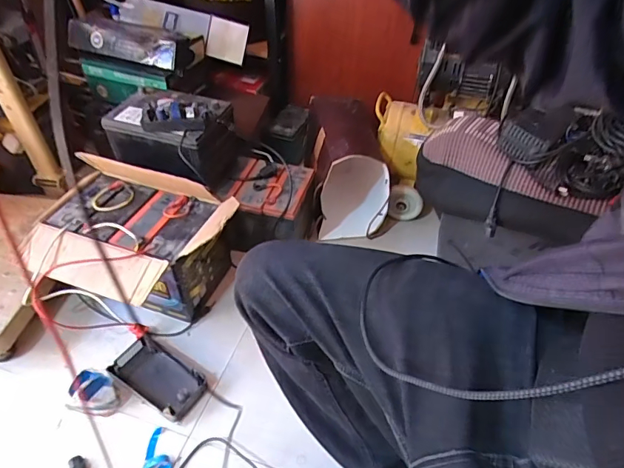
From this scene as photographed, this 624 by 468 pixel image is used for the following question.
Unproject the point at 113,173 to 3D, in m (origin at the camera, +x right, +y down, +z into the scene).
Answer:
(-0.436, -0.133, 1.003)

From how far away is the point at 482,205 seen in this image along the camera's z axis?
2.842 feet

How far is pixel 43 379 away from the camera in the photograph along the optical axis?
903 mm

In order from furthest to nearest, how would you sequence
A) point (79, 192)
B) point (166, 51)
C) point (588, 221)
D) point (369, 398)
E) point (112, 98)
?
point (112, 98), point (166, 51), point (79, 192), point (588, 221), point (369, 398)

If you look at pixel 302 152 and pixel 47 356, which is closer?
pixel 47 356

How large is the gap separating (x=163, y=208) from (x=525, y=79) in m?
0.821

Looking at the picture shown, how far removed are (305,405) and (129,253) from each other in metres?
0.484

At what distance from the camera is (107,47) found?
1.119m

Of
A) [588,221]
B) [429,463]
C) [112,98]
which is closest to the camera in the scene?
[429,463]

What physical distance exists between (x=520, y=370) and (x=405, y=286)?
0.134 m

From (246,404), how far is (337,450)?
342 millimetres

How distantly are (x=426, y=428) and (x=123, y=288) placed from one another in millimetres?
642

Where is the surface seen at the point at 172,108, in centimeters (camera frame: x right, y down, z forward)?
(-28.4, -25.5, 92.0)

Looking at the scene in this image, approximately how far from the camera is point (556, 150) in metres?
0.770

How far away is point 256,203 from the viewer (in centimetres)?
103.7

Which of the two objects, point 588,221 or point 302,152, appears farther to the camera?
point 302,152

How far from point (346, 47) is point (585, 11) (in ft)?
3.209

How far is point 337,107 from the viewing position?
1140 millimetres

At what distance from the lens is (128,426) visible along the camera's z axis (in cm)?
83.7

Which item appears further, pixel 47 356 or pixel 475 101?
pixel 475 101

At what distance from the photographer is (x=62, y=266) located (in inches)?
33.39

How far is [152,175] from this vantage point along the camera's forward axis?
0.937 m

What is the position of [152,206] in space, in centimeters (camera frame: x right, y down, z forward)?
(-34.5, -5.8, 98.2)
